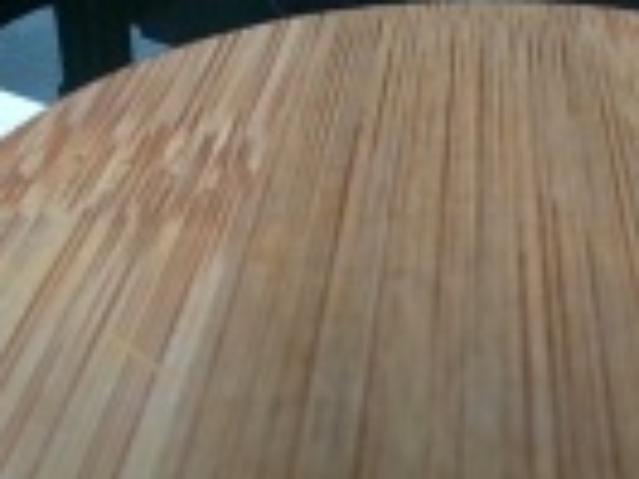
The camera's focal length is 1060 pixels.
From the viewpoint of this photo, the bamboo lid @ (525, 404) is 6.4 centimeters away.
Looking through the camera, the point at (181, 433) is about 6.4 centimeters away.
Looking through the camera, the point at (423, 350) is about 6.9 centimeters away.
